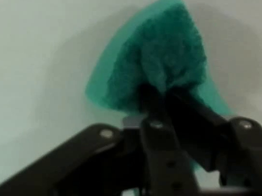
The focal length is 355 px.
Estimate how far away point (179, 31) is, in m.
0.165
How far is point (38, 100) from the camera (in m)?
0.177
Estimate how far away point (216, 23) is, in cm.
17.5
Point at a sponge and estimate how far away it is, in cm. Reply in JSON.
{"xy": [166, 45], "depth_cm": 16.5}
